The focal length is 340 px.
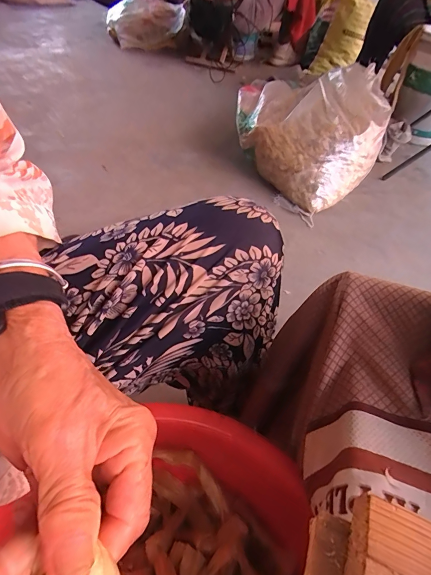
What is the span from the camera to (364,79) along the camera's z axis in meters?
1.118

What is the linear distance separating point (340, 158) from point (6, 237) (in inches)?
39.25

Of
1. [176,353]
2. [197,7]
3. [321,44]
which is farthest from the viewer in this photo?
[321,44]

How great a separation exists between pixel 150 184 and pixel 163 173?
7.6cm

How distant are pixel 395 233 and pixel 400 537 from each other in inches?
44.83

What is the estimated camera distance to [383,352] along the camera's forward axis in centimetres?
23.9

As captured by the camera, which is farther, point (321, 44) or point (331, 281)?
point (321, 44)

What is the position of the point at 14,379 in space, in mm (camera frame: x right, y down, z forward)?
(-93, 42, 159)

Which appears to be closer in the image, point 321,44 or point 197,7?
point 197,7

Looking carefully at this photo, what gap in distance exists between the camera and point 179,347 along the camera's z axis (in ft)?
1.018

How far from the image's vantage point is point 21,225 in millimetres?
231

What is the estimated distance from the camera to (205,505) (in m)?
0.344

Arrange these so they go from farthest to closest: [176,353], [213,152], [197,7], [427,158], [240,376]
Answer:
1. [197,7]
2. [427,158]
3. [213,152]
4. [240,376]
5. [176,353]

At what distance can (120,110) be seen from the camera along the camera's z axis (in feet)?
6.205

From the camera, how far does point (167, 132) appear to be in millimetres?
1426

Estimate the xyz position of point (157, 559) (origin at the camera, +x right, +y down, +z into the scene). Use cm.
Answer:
(-4.9, 23.1, 29.0)

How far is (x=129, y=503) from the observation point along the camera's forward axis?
0.496 feet

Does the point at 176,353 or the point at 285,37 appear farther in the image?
the point at 285,37

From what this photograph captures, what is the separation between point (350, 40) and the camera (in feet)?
6.510

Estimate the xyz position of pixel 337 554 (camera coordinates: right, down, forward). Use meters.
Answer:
(0.053, 0.116, 0.148)

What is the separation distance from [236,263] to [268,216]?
0.053 meters

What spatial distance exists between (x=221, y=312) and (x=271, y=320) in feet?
0.331
